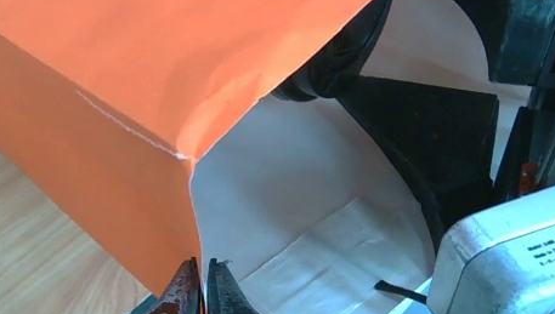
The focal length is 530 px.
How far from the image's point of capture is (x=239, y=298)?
109 millimetres

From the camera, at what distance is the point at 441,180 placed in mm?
229

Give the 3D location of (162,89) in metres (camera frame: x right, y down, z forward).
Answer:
(-0.029, -0.017, 0.129)

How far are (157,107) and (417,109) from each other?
16.3 centimetres

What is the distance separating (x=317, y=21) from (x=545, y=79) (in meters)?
0.085

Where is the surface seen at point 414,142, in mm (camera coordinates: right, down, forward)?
(60, -6, 247)

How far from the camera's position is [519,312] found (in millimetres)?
113

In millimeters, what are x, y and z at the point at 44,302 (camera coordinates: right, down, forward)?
(-152, 95, 319)

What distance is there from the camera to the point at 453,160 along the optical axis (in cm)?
23.7

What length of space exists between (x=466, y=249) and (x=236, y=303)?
5.3 cm

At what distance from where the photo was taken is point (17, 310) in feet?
1.018

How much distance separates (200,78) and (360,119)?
14.3cm

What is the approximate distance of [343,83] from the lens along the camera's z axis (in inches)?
10.46

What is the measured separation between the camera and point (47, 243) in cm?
32.7

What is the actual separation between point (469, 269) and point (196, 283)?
6.2cm

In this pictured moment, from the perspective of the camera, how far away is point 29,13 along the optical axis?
0.512 feet

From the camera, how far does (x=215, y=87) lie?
12.7 cm

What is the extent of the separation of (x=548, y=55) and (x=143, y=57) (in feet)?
0.404
